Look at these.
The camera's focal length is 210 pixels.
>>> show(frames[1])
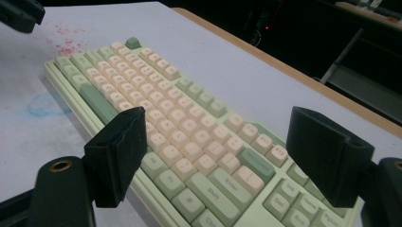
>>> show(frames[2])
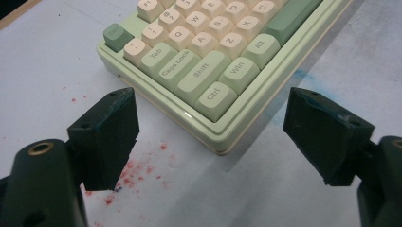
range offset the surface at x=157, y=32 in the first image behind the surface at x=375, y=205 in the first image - 38.9 cm.
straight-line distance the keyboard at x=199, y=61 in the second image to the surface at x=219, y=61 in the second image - 1.6 cm.
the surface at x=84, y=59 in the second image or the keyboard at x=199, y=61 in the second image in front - The keyboard at x=199, y=61 in the second image.
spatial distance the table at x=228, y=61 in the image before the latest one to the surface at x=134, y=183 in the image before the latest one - 31.6 cm.
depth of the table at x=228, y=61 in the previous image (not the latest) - 42.1 cm.
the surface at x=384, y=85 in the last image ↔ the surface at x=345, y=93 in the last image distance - 2.3 cm.
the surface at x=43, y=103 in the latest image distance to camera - 20.0 cm.
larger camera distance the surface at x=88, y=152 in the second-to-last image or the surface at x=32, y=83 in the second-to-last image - The surface at x=32, y=83 in the second-to-last image.
